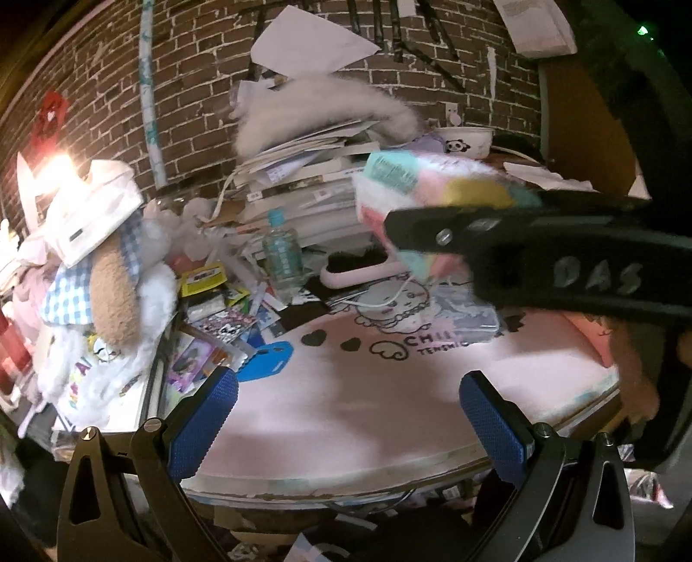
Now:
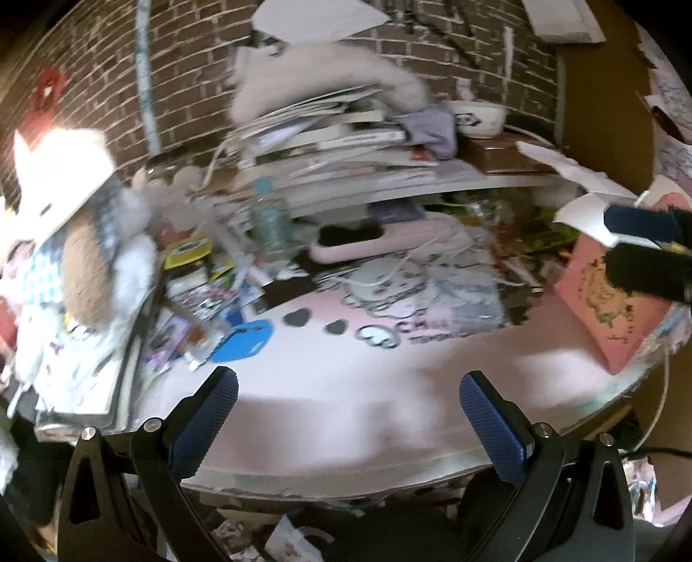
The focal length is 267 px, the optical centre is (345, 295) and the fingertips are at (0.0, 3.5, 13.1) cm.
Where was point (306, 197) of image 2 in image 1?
[314, 227]
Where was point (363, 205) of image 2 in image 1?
[366, 232]
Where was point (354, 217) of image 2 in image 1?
[360, 244]
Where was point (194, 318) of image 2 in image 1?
[217, 342]
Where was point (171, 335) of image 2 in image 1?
[195, 357]
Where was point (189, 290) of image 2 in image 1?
[209, 316]
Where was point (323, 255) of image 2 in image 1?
[332, 281]
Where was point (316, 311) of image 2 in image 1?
[331, 331]
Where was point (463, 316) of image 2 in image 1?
[464, 327]
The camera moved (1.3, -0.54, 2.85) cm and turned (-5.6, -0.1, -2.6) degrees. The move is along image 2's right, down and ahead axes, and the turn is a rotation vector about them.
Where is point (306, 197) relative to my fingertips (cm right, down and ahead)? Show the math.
Same point in image 1: (314, 227)
Lens distortion: too large to triangulate
Estimated depth: about 33.1 cm
Right of the camera: about -5.1 cm
Down from the camera: about -12.8 cm
Offset = (right, down, depth) - fingertips = (-5.1, -12.8, 33.1) - (0.0, 3.5, 13.1) = (-5.1, -16.3, 20.0) cm
Between the fingers? no
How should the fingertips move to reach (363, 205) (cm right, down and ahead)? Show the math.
Same point in image 1: (366, 232)
Lens distortion: small
Corrected for the turn = (366, 232) rotated by (5.6, 0.1, 2.6) degrees = (371, 205)
Parallax in x = 371 - 363 = 8 px, too small to triangulate
Estimated depth: about 32.4 cm
Right of the camera: about 2.2 cm
Down from the camera: about -11.4 cm
Offset = (right, down, depth) - fingertips = (2.2, -11.4, 32.4) - (0.0, 3.5, 13.1) = (2.2, -14.9, 19.3) cm
Between the fingers? no
